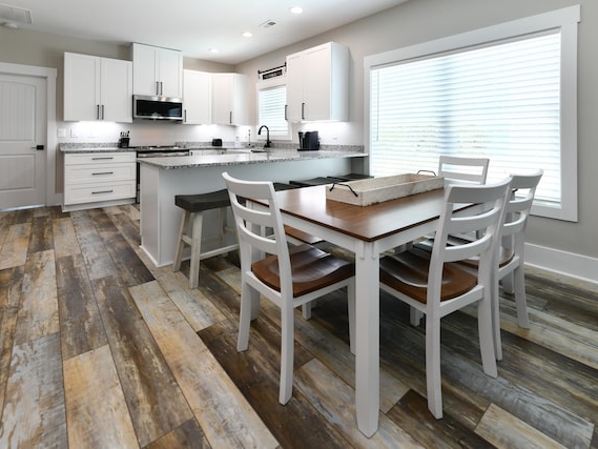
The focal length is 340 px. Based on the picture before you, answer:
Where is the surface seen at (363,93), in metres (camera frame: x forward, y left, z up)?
(4.21, -0.80, 1.63)

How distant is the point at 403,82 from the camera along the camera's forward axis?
3796 millimetres

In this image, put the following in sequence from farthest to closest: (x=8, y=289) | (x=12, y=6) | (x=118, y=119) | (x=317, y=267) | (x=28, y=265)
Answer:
(x=118, y=119) → (x=12, y=6) → (x=28, y=265) → (x=8, y=289) → (x=317, y=267)

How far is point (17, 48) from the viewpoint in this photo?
4839 mm

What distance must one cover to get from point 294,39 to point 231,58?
172 cm

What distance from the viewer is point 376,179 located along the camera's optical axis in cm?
212

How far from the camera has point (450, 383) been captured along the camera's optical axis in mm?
1485

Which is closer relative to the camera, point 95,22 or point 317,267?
point 317,267

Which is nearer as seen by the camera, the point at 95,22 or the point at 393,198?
the point at 393,198

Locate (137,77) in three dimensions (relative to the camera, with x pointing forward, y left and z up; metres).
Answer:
(5.43, 2.53, 2.30)

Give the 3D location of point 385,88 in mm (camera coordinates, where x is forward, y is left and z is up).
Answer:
(3990, -1019, 1596)

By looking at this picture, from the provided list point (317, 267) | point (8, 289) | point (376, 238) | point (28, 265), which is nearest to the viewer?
point (376, 238)

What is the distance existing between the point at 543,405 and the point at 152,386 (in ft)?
5.33

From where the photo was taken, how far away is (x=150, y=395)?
144 centimetres

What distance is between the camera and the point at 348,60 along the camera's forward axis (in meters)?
4.31

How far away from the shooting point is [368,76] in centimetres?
409

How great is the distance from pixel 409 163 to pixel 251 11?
2560 millimetres

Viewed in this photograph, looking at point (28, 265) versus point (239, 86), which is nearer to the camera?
point (28, 265)

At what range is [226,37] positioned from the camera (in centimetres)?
502

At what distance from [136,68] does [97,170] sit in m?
1.71

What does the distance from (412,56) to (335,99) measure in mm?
1021

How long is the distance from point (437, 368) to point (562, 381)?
0.68m

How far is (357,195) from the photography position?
5.39 ft
